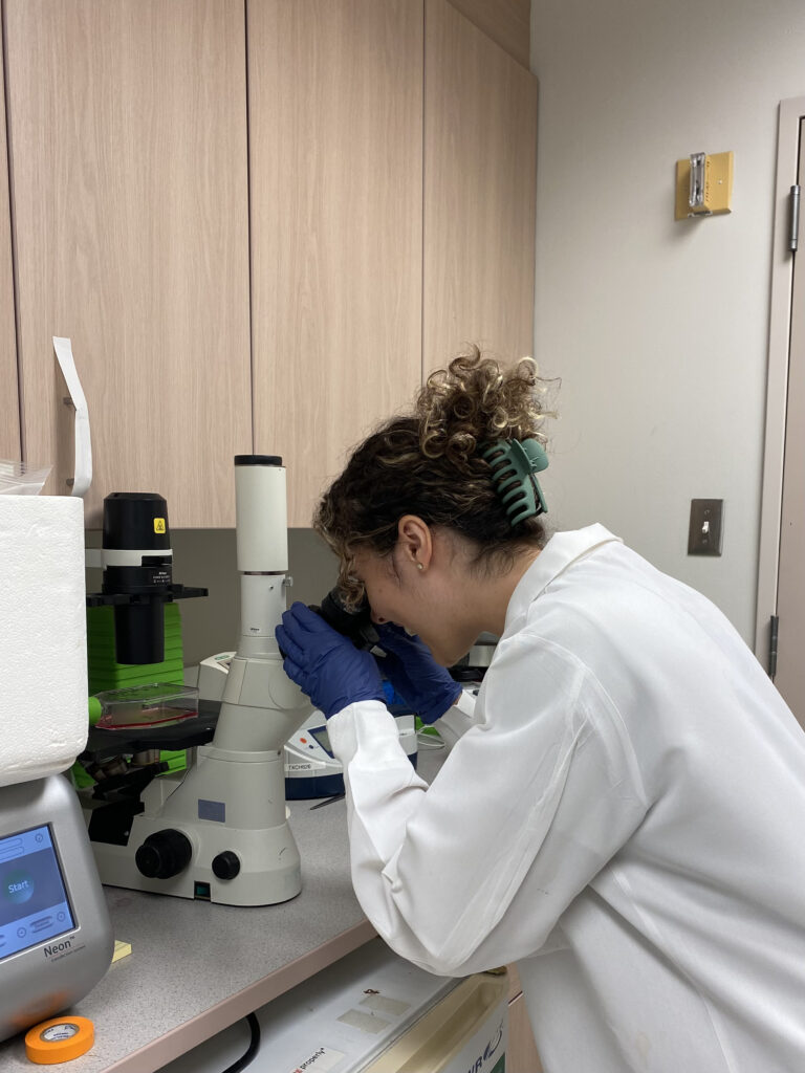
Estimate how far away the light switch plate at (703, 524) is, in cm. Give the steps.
Endpoints: (706, 498), (704, 557)
Physical size ≈ 14.0 cm
Apparent size = sqrt((706 - 704)^2 + (557 - 498)^2) = 59 px
Focal length ≈ 860 px
Depth = focal length * physical size / apparent size = 860 * 14.0 / 59 = 204.1 cm
